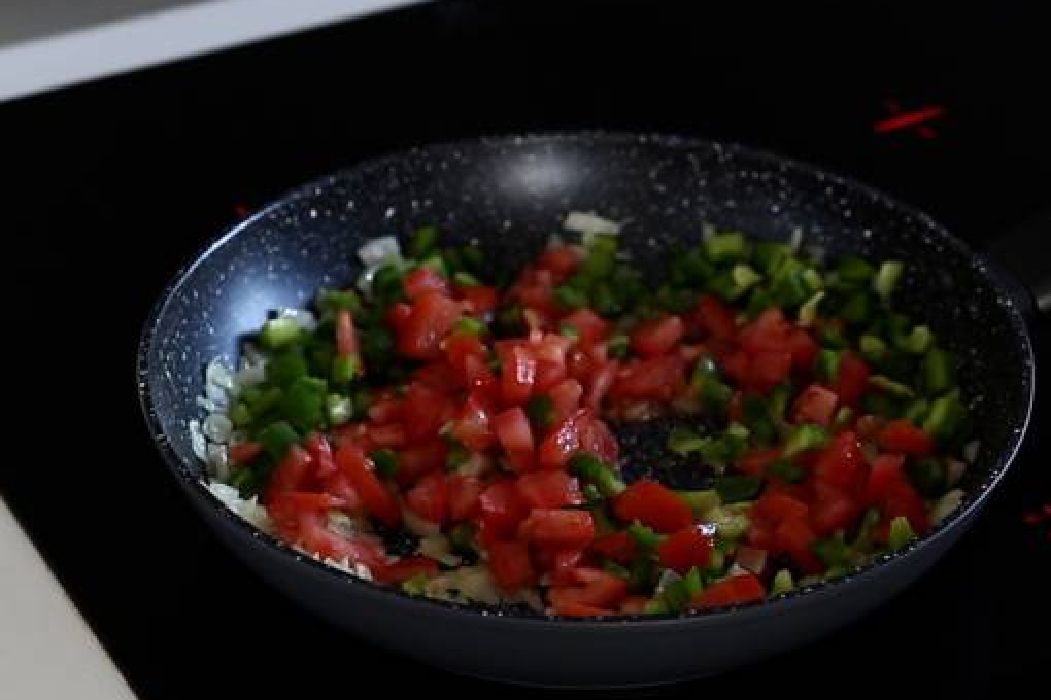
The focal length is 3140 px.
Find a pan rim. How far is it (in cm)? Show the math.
Position in the image: (588, 622)
Edge pixels: (143, 381), (1033, 375)
Size in the image = sqrt((1033 - 143)^2 + (381 - 375)^2) = 890 px
True size ≈ 25.5 cm
Distance = focal length * true size / size in the image = 3140 * 25.5 / 890 = 90.0 cm
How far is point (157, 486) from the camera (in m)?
0.981
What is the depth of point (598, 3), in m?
1.252
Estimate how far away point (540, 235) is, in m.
1.086
